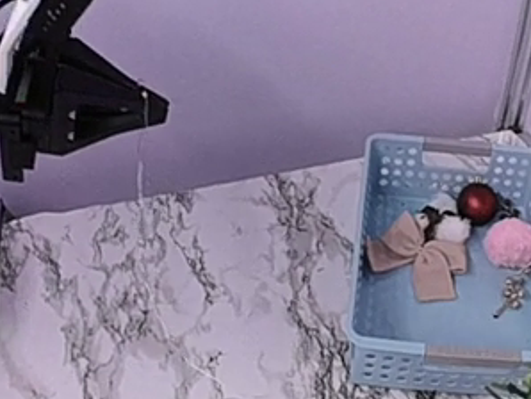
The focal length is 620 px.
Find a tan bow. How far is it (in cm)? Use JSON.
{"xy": [435, 260], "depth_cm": 63.4}
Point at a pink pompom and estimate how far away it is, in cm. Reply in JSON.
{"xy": [512, 239], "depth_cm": 61.8}
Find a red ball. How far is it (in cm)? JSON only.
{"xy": [476, 200], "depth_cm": 67.5}
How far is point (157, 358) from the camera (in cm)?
54.1
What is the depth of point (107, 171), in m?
0.742
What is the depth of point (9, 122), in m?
0.330
